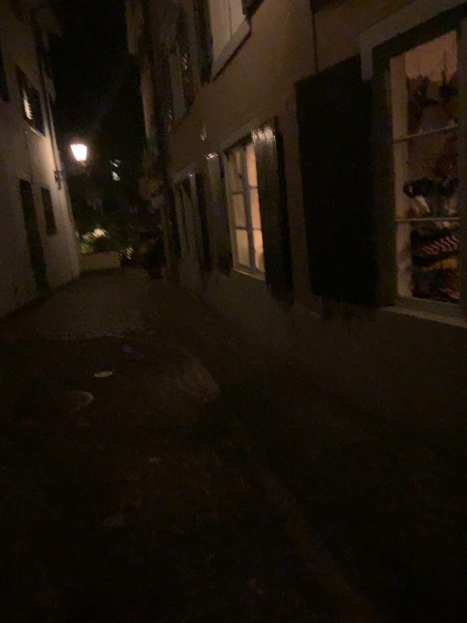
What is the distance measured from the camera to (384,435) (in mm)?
3254

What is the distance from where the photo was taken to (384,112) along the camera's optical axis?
3.12 metres

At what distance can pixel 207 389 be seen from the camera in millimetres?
4629

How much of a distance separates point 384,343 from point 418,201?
0.90m

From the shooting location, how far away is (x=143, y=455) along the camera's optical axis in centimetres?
346

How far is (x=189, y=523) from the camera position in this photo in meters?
2.63

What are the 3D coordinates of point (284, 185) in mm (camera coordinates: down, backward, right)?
(-1002, -4348, 437)

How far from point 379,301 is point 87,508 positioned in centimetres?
214

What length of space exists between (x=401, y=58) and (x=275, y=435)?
256 cm

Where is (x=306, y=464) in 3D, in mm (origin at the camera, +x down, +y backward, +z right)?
(943, -3057, 436)

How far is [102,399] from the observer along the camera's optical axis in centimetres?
470

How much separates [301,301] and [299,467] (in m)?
1.60

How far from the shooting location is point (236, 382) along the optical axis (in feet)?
15.5

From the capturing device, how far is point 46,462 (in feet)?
11.6

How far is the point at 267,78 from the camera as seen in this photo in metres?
4.41

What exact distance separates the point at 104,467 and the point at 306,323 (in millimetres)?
1970

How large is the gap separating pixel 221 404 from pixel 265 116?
249cm

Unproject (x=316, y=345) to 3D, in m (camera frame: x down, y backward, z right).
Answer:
(0.33, -4.22, 0.68)
